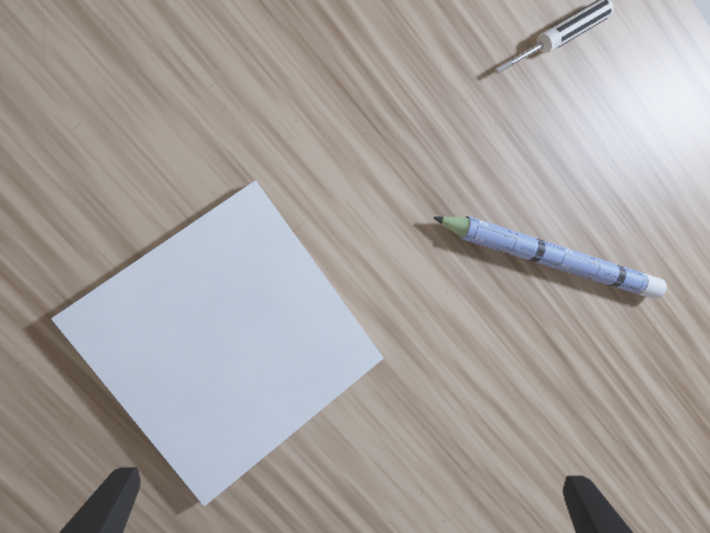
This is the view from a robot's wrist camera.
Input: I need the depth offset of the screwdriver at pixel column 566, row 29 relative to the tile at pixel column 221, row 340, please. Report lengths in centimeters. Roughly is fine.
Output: 5 cm
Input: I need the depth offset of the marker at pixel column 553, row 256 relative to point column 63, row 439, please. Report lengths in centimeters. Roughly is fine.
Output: 6 cm
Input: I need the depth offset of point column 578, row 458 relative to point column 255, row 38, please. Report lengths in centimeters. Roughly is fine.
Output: 4 cm
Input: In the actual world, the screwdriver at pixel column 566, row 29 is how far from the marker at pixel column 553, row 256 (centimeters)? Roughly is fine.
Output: 12 cm
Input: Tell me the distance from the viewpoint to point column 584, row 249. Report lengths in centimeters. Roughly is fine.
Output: 32 cm
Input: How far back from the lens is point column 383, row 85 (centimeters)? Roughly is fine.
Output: 28 cm
